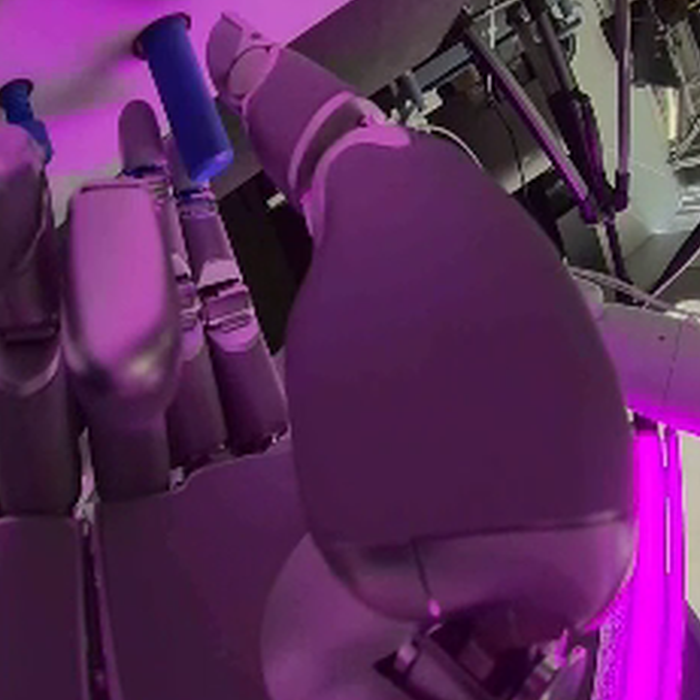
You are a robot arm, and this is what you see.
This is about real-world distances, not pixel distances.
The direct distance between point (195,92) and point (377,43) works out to 27 cm.
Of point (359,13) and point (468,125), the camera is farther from point (468,125).
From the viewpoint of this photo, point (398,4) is 25 cm away.
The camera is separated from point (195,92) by 10 cm.
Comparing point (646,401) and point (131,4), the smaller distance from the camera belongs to point (131,4).
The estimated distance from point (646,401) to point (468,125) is 122 cm.
